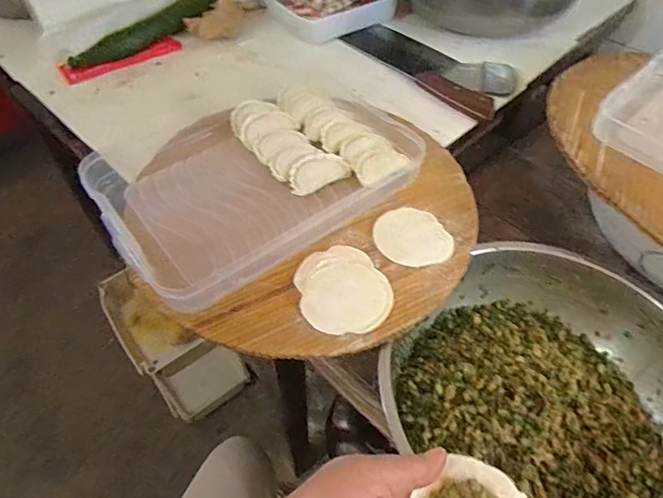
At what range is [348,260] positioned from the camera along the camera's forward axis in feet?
1.45

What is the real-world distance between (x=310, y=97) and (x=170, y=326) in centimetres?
64.4

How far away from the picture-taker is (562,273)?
512 mm

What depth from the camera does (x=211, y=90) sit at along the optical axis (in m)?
0.65

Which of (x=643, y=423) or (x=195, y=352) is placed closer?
(x=643, y=423)

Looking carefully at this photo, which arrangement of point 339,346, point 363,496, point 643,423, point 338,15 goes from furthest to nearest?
1. point 338,15
2. point 643,423
3. point 339,346
4. point 363,496

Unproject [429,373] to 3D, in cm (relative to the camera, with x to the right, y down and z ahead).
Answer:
(9.7, 12.3, 47.3)

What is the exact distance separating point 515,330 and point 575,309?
3.14 inches

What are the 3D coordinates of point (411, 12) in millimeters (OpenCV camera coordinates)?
(128, -382, 760)

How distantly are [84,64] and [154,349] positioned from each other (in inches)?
23.93

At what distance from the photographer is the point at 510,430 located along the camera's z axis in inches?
16.79

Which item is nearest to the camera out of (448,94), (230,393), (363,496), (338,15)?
(363,496)

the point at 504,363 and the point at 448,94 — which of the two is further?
the point at 448,94

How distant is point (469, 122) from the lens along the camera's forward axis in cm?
60.3

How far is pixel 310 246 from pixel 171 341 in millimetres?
713

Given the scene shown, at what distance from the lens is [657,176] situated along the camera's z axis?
49.4 cm

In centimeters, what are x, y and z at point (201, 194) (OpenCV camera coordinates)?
(-13.8, -5.8, 50.3)

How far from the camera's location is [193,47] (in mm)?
706

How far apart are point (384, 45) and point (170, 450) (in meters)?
1.05

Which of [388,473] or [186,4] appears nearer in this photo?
[388,473]

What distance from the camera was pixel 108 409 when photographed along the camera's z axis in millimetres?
1213

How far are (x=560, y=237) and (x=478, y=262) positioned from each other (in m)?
0.21

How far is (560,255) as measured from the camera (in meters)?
0.50
